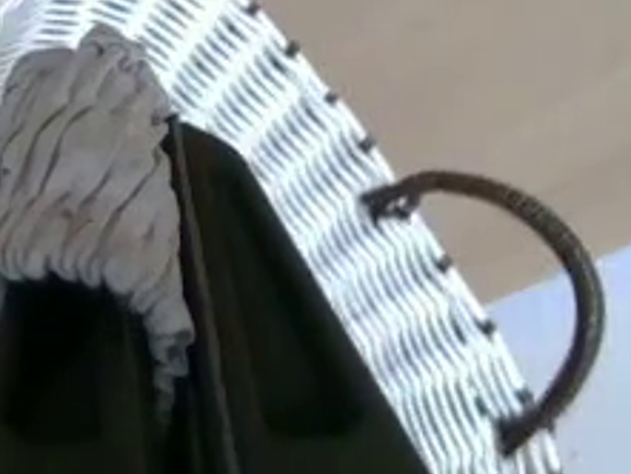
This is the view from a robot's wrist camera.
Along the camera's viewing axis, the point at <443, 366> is 21.5in out.
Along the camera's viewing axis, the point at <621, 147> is 40.7in out.
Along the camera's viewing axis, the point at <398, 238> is 21.9in out.
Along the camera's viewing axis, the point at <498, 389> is 20.8in out.
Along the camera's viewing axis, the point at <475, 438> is 21.0in out.
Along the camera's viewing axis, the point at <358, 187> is 22.3in out.
